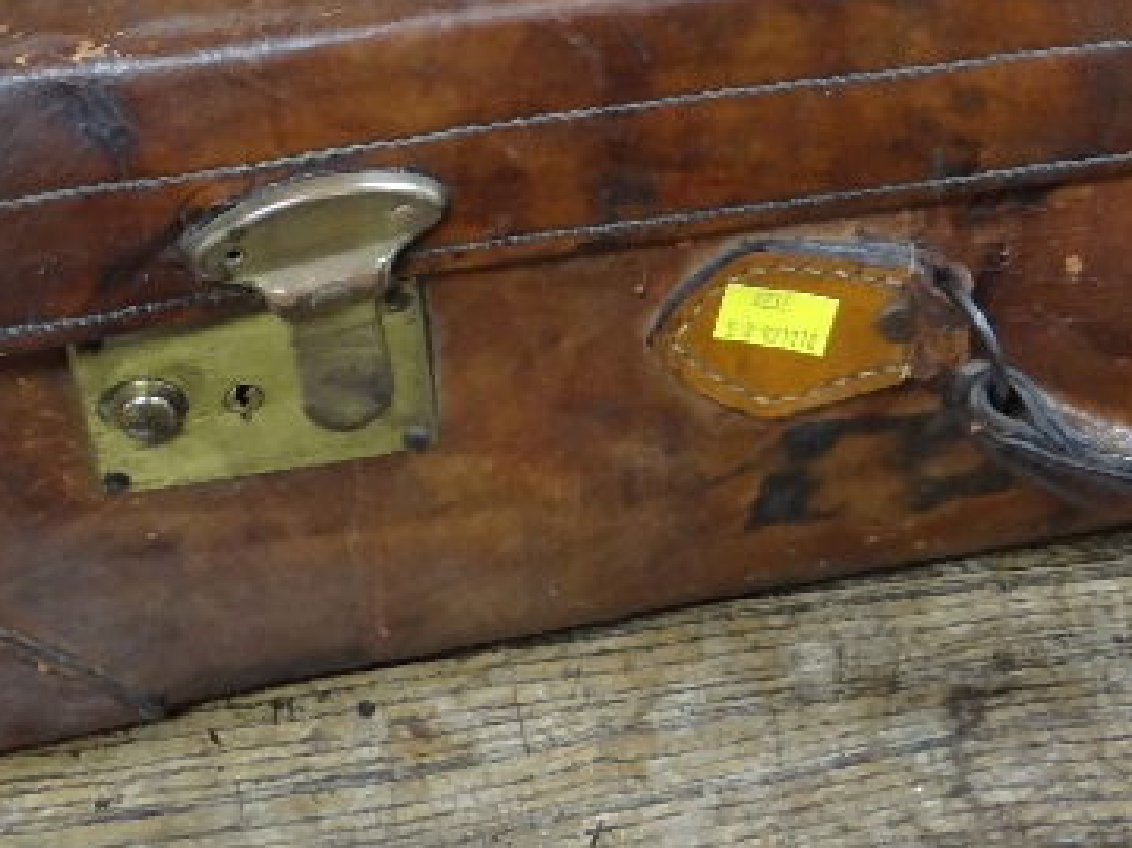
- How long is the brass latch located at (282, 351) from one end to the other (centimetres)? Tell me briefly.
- 9 centimetres.
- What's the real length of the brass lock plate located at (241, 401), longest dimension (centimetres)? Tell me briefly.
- Looks like 7 centimetres.
